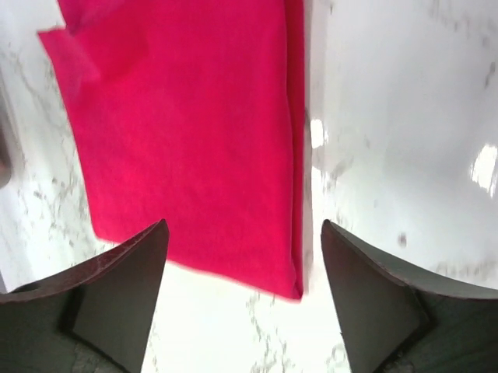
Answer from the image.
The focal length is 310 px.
Query: hmm, the fabric located at x=182, y=92... left of my hand or right?
a) right
b) left
Result: b
Query: What's the depth to the fabric located at x=182, y=92?
a) 26.6 inches
b) 12.8 inches
c) 8.9 inches
d) 18.5 inches
Result: c
